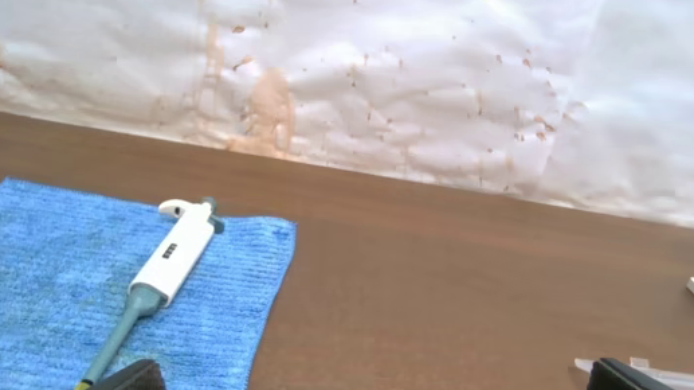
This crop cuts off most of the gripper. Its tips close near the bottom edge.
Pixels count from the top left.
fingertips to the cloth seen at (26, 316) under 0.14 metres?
No.
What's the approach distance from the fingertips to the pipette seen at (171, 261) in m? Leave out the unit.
0.210
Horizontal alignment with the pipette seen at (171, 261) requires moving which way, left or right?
left
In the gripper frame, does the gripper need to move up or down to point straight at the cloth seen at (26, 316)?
down
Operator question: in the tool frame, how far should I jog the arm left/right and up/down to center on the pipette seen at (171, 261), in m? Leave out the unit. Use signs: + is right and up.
[-0.166, -0.103]
